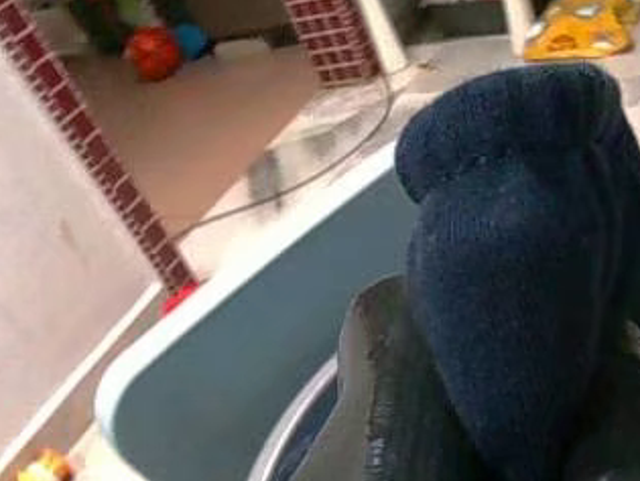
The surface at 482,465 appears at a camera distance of 6 cm.
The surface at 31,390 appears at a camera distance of 139 cm.
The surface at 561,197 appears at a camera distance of 7 cm.
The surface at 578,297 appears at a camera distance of 6 cm.
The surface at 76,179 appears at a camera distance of 146 cm.
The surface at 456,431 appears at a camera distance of 6 cm.
